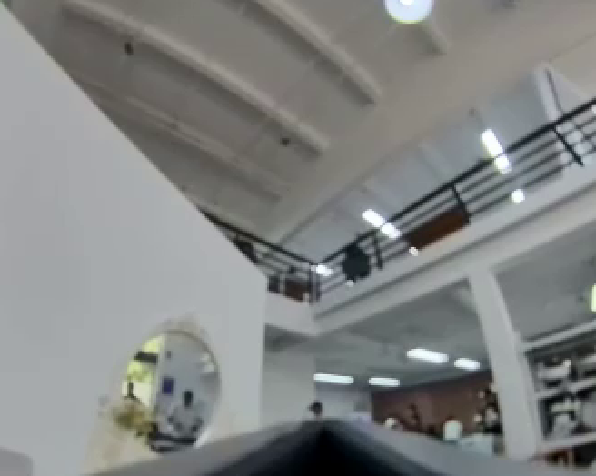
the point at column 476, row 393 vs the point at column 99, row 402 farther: the point at column 476, row 393
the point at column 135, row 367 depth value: 0.99 m
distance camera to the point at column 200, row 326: 1.26 m
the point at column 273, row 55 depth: 4.25 m
